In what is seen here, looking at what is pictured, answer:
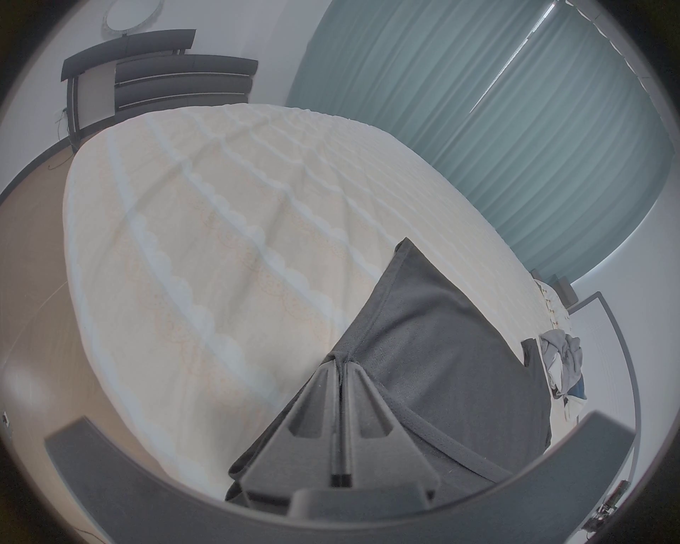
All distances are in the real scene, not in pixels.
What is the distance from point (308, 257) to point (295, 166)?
6.78 inches

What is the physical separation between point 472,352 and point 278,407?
229 mm

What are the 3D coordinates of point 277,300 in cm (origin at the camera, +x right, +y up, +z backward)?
(-4.8, -2.2, -13.7)

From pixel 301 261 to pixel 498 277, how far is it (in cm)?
56.9

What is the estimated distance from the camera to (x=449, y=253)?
0.334 metres

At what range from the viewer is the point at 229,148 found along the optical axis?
21.8 centimetres

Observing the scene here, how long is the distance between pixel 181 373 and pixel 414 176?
70.7 cm

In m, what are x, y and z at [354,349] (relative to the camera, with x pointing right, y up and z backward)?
(0.011, -0.057, -0.131)

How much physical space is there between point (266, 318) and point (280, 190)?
15.5 centimetres

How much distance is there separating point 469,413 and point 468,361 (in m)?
0.061

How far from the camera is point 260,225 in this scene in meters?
0.164

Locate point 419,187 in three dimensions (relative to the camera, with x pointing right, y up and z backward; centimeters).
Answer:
(24.6, 25.9, -50.3)

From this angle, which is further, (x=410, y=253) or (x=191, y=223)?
(x=410, y=253)

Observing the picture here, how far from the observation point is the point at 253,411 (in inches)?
3.56

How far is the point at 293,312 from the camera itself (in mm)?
139

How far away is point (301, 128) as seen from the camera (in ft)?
1.240

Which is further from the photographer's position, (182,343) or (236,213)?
(236,213)

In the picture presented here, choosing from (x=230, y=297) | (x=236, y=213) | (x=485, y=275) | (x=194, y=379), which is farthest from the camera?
(x=485, y=275)

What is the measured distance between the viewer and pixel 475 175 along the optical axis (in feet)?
3.643

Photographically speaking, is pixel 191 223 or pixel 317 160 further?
pixel 317 160

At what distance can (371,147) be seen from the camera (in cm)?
53.3

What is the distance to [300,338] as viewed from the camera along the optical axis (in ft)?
0.427

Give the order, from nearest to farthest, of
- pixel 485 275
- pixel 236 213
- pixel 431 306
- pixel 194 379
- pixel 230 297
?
pixel 194 379 < pixel 230 297 < pixel 236 213 < pixel 431 306 < pixel 485 275
